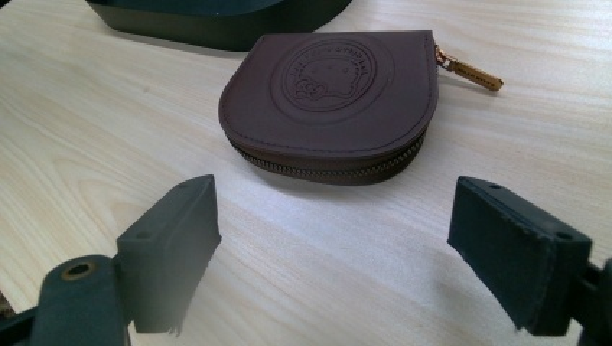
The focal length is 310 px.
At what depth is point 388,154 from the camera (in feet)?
0.430

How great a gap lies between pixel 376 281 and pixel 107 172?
0.182 metres

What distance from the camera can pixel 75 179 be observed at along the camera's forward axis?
20.9 centimetres

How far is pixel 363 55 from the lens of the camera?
15.7 centimetres

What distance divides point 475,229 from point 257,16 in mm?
182

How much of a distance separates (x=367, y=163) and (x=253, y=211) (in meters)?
0.063

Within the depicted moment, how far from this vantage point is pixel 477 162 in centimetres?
14.2

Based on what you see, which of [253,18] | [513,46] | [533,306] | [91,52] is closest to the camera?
[533,306]

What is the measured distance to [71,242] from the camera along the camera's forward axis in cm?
18.2

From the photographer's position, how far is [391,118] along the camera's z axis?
0.135 m

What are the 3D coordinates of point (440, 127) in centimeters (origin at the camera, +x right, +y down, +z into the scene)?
(6.7, -2.2, 15.6)

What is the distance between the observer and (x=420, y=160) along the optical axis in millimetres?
149

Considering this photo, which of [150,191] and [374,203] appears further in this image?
[150,191]

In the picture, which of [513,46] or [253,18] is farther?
[253,18]

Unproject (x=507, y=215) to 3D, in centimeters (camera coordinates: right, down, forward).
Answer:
(4.7, 1.0, 7.3)

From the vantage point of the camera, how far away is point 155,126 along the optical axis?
21.5cm

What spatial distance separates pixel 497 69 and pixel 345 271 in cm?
13.1

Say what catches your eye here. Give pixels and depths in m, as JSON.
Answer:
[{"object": "coin pouch", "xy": [332, 101], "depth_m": 0.147}]
